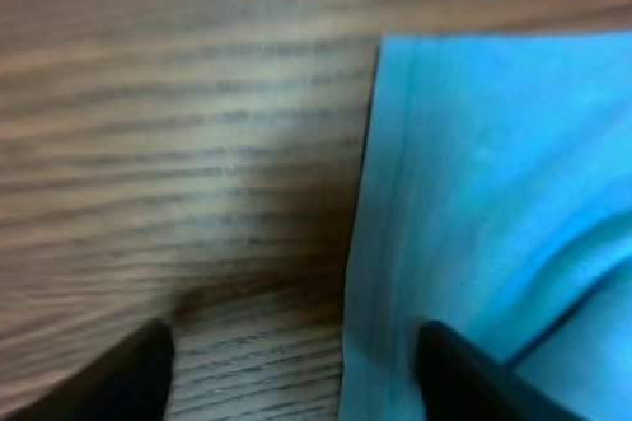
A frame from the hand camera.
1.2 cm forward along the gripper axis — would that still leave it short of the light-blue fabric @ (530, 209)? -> Yes.
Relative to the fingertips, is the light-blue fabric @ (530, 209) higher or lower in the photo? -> Higher.
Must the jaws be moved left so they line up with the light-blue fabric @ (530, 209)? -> No.
